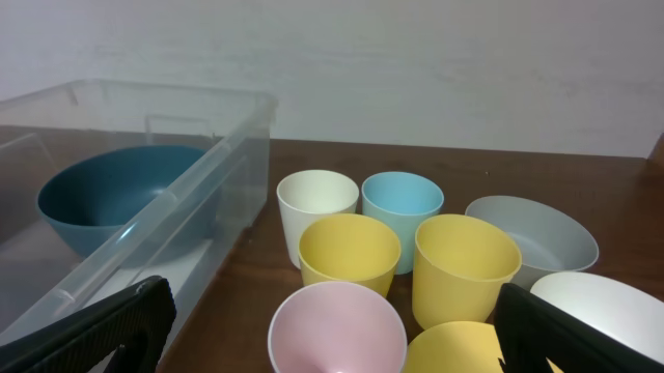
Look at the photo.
Relative to the blue bowl seen at (98, 193), the pink cup is on the right in the image.
The answer for where the pink cup is vertically in the image relative to the blue bowl seen at (98, 193) is down.
toward the pink cup, the camera-relative depth direction for the blue bowl seen at (98, 193): closer
